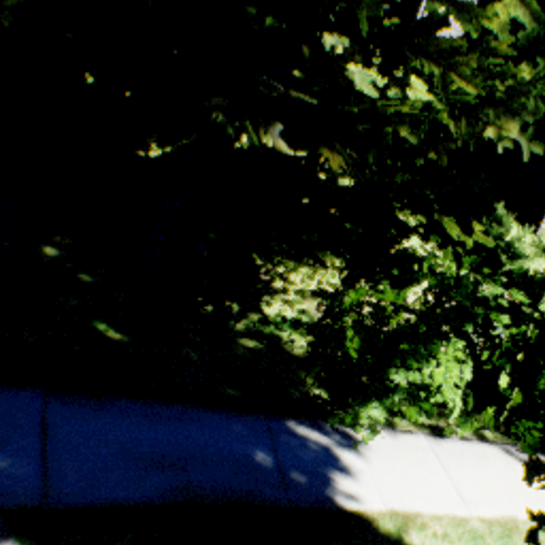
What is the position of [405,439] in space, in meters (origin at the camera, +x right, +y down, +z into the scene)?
(1.32, 1.65, 6.39)

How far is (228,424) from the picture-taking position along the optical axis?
583cm

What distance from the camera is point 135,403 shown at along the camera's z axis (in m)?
5.76

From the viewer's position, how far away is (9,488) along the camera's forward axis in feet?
15.1

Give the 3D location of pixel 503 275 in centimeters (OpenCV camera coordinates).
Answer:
(349, 6, 975)

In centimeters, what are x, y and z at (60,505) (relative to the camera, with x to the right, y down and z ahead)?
(-127, 150, 455)

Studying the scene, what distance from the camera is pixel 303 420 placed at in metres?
6.19

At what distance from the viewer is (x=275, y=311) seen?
786 cm

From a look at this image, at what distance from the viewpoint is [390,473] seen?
581cm

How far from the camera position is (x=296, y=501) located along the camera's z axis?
5.15 m

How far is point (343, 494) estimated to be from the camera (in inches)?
211

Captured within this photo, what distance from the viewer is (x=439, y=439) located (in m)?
6.57
